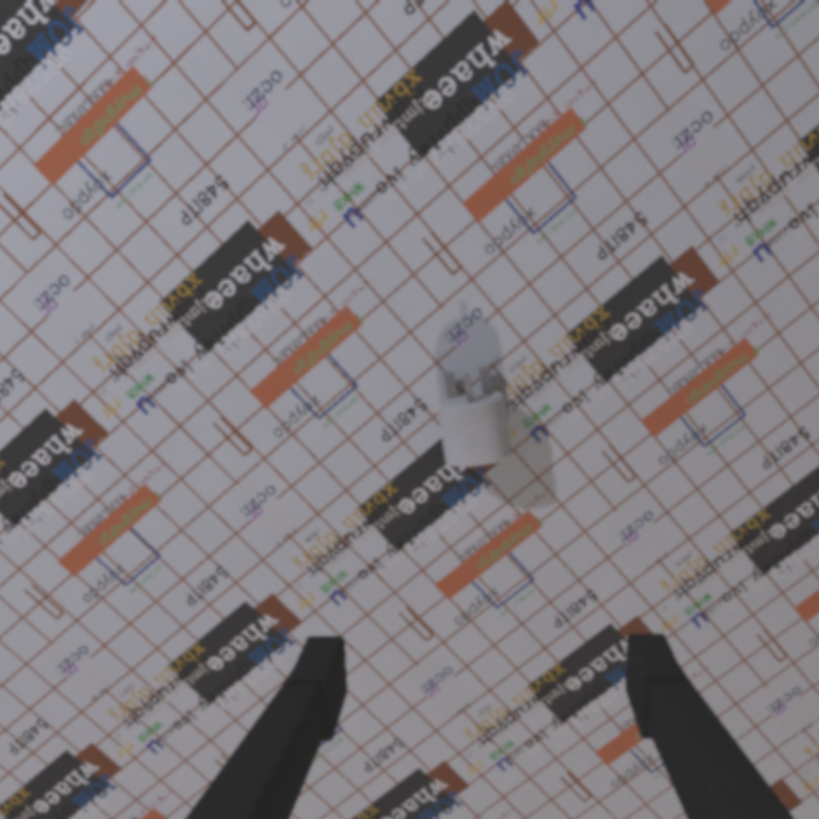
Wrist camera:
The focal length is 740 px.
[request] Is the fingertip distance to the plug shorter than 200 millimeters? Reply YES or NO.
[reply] NO
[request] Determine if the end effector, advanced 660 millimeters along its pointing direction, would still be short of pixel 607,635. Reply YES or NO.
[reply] NO
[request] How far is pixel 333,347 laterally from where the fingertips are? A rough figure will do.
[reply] 92 millimeters left
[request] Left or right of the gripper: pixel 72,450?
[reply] left
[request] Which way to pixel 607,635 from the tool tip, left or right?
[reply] right
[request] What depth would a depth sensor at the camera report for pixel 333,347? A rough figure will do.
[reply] 455 millimeters
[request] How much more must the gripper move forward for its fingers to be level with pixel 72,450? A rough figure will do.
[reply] 296 millimeters
